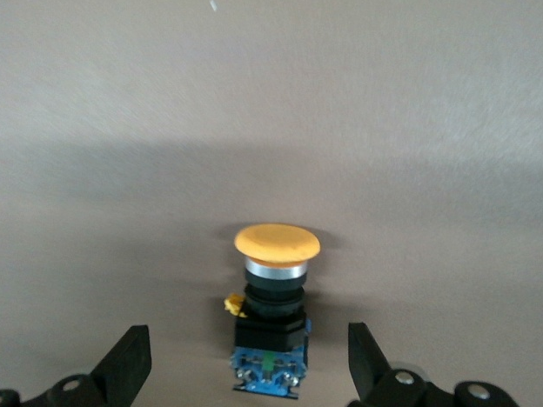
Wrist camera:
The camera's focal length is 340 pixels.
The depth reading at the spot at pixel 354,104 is 163 millimetres.
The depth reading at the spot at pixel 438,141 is 161 millimetres.
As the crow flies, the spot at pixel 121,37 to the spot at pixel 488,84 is 180 millimetres.
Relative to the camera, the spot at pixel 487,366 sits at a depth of 176 millimetres.
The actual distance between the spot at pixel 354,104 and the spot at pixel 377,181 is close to 39 millimetres.
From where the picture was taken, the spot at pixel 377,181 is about 168 millimetres away.
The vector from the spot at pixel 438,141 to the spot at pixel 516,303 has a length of 93 millimetres.
